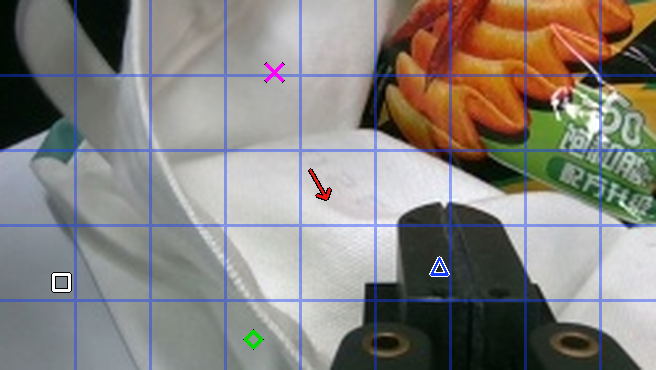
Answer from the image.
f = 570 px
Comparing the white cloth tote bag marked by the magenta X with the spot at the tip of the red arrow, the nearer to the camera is the spot at the tip of the red arrow.
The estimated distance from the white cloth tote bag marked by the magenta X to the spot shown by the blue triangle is 12.9 centimeters.
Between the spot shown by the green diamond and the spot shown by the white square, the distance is 10.3 centimeters.
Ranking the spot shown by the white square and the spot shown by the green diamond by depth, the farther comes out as the spot shown by the white square.
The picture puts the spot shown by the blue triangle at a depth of 8.5 centimeters.
